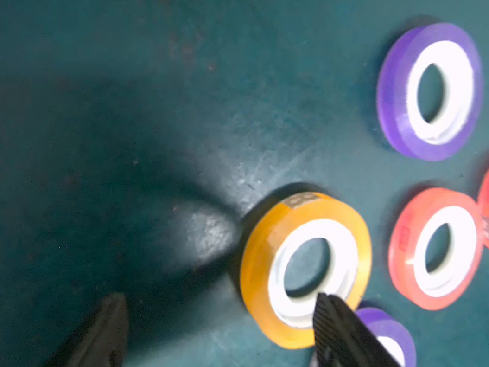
The off-center distance of the purple roll at (441, 46) from the gripper centerline is 0.087 metres to the right.
